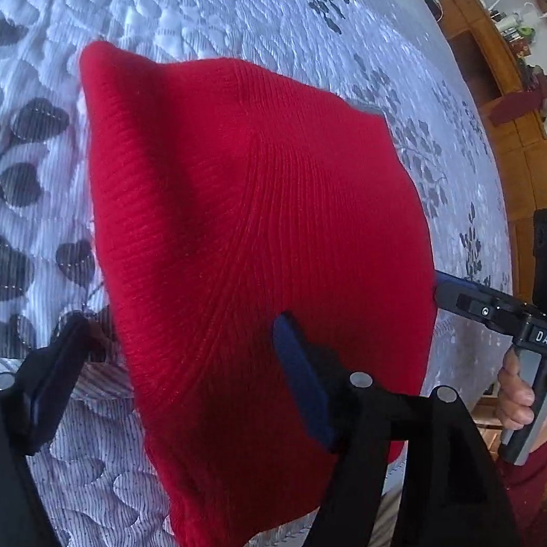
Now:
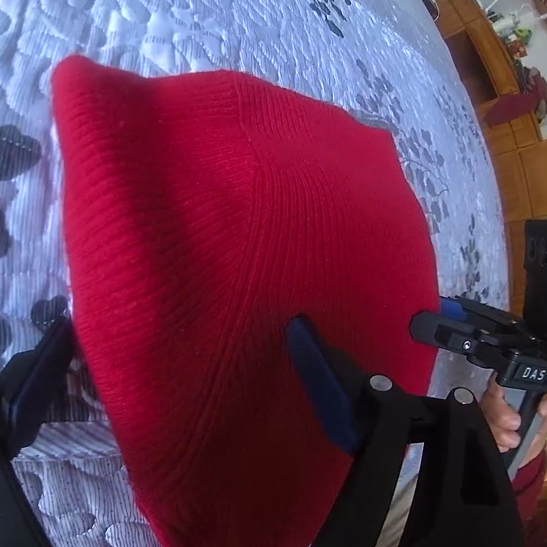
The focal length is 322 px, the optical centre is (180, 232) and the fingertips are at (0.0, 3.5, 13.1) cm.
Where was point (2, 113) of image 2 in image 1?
[35, 88]
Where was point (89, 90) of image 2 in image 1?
[112, 68]
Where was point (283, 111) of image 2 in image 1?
[280, 94]
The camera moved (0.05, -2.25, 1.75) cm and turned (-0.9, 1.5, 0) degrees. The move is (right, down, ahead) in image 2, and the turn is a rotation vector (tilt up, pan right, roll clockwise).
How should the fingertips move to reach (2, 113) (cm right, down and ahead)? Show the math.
Match in image 1: (35, 88)
Lens distortion: too large to triangulate
Depth by eye ~ 11.4 cm
Right of the camera ~ -7.5 cm
Down from the camera ~ -5.0 cm
From the fingertips = (right, down, depth) - fingertips = (-7.5, -5.0, 11.4) - (0.0, 3.5, 13.1) = (-7.5, -8.5, -1.7) cm
Between the fingers? no
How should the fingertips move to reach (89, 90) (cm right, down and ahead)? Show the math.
Match in image 1: (112, 68)
Lens distortion: too large to triangulate
Depth by eye ~ 11.1 cm
Right of the camera ~ -3.5 cm
Down from the camera ~ -5.4 cm
From the fingertips = (right, down, depth) - fingertips = (-3.5, -5.4, 11.1) - (0.0, 3.5, 13.1) = (-3.5, -8.9, -2.0) cm
Between the fingers? no
